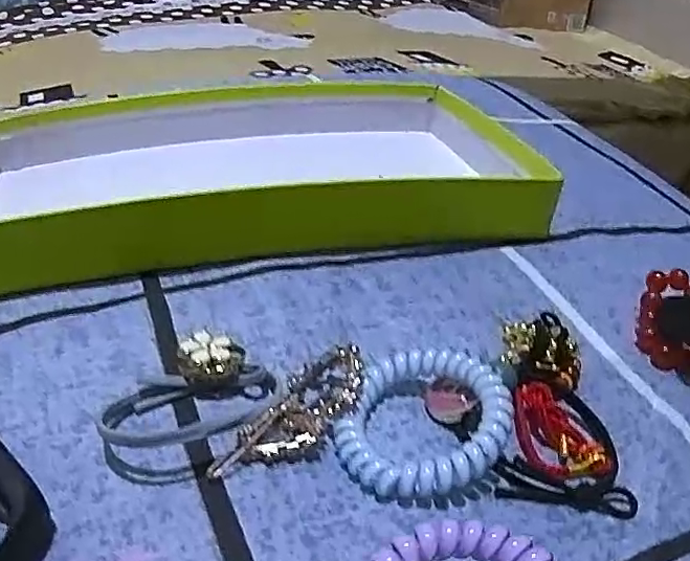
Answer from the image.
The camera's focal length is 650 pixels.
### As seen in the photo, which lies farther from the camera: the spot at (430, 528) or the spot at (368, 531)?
spot at (368, 531)

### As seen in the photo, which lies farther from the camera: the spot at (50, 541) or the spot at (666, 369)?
spot at (666, 369)

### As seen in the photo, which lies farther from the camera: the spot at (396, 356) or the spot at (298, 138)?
spot at (298, 138)

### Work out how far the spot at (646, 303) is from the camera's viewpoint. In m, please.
0.248

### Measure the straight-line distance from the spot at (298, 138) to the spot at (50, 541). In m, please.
0.294

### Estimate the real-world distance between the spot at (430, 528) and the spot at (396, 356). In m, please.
0.079

